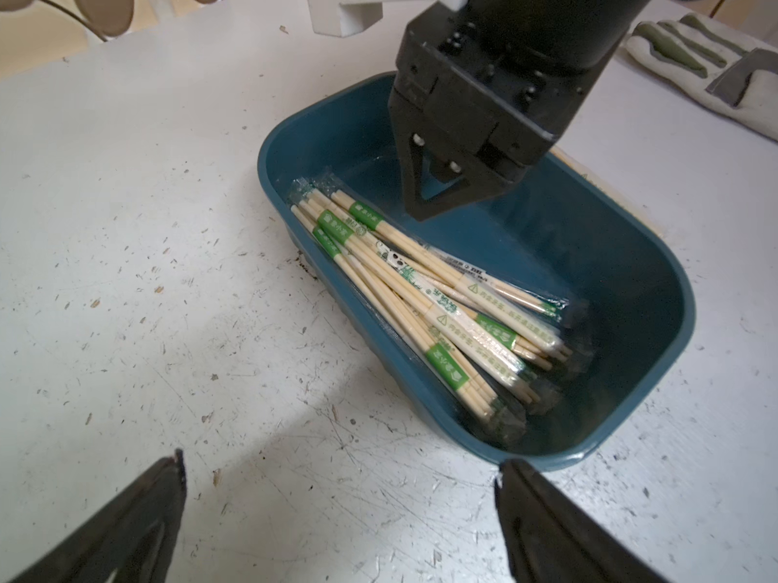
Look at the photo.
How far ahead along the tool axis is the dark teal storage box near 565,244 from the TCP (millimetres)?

About 156 mm

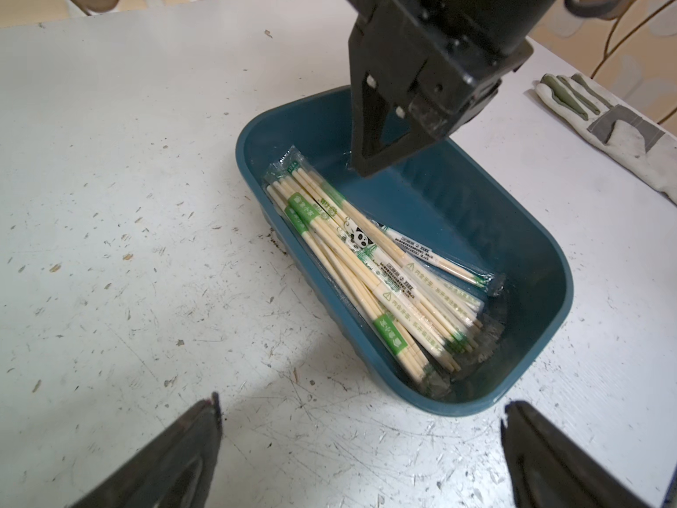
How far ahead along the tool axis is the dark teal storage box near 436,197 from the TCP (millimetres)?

About 224 mm

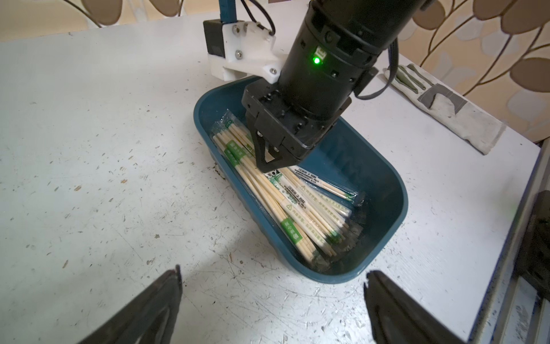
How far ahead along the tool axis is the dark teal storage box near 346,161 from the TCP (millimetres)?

About 189 mm

